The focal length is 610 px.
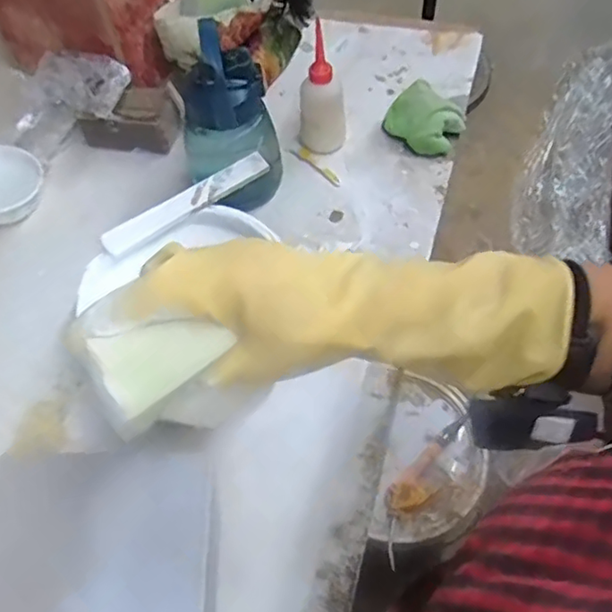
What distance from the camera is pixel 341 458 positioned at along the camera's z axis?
0.636 metres

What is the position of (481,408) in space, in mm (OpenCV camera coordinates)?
(107, 62, 366)

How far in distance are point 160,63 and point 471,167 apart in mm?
985

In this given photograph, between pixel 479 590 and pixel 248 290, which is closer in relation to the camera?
pixel 479 590

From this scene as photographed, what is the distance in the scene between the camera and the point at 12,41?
0.895m

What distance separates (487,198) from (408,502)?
0.904 meters

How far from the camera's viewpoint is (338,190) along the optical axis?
2.595 ft

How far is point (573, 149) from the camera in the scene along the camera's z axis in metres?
1.624

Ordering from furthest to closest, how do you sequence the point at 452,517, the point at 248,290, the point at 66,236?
the point at 452,517, the point at 66,236, the point at 248,290

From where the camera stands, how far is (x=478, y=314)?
31.9cm

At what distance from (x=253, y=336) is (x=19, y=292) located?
0.560 m

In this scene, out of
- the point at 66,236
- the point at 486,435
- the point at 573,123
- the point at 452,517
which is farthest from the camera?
the point at 573,123

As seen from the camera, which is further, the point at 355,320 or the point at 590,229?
the point at 590,229

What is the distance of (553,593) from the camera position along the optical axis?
22.4 centimetres

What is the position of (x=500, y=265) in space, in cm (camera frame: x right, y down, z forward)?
(11.0, -2.3, 34.1)

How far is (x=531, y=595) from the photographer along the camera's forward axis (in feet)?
0.762

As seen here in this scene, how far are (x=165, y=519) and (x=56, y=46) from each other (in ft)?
2.555

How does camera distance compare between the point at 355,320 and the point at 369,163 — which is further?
the point at 369,163

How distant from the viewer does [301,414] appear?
2.069 feet

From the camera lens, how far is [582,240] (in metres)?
1.485

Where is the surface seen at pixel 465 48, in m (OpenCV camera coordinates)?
(0.246, -0.396, 0.929)

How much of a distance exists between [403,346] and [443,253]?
3.947ft

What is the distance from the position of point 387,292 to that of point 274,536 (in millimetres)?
379
